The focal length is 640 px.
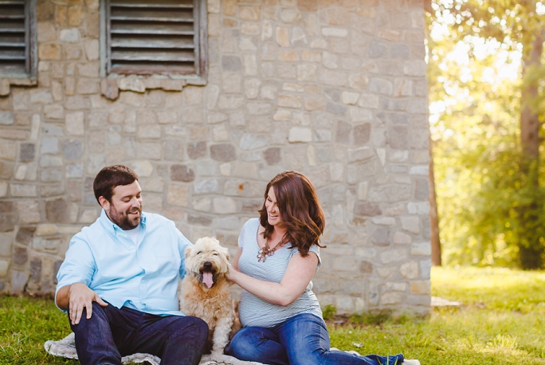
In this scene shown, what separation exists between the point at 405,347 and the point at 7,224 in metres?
4.21

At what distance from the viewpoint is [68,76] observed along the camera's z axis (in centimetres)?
678

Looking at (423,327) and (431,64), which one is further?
(431,64)

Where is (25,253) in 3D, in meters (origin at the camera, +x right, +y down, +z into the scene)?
(-2.52, 0.73, 6.77)

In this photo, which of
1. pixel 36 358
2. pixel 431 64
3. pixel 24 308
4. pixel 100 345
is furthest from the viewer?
pixel 431 64

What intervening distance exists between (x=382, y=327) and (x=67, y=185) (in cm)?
354

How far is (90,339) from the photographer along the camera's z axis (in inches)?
152

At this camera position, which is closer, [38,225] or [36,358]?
[36,358]

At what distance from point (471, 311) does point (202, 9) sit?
457 centimetres

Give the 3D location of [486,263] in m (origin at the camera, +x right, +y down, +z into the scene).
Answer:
(6.90, 2.61, 20.28)

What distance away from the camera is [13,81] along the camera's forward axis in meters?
6.73

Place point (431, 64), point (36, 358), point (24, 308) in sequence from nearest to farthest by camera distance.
point (36, 358)
point (24, 308)
point (431, 64)

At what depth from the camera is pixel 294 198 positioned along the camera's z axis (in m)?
4.25

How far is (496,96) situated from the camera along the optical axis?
1872cm

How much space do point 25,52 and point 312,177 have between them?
3263mm

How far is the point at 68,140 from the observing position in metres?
6.78

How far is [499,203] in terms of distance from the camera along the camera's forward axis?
1642cm

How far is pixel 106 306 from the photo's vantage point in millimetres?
4116

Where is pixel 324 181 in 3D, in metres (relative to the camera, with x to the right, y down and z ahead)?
(0.55, -0.01, 6.73)

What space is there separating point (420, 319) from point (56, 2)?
199 inches

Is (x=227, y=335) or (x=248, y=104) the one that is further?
(x=248, y=104)

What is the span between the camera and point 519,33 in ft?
30.0

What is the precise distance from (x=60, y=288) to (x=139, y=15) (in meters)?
3.71
